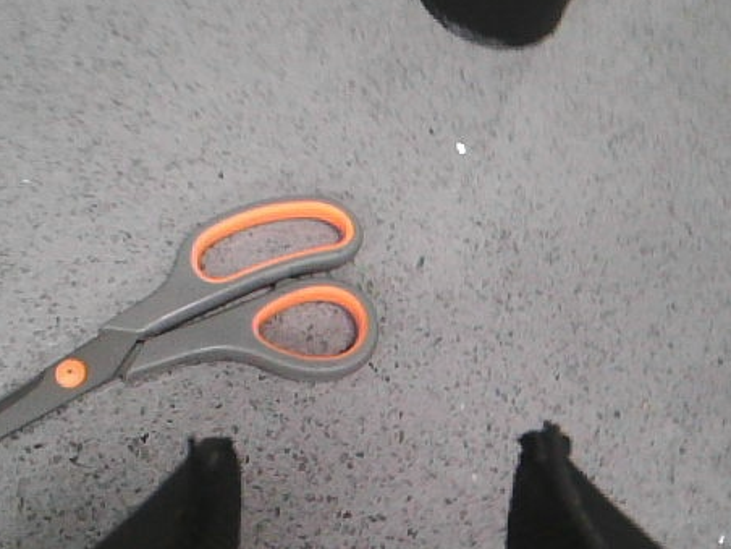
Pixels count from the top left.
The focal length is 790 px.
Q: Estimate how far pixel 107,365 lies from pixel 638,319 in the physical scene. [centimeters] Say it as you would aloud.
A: twenty-two centimetres
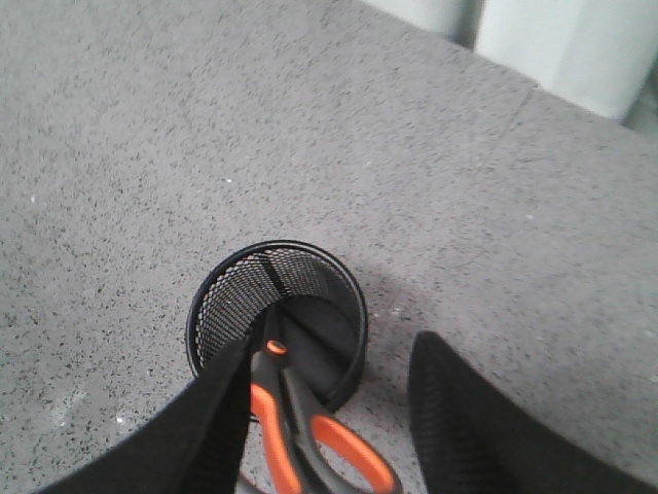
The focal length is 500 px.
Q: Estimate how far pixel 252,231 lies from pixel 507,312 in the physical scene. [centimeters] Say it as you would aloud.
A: eighteen centimetres
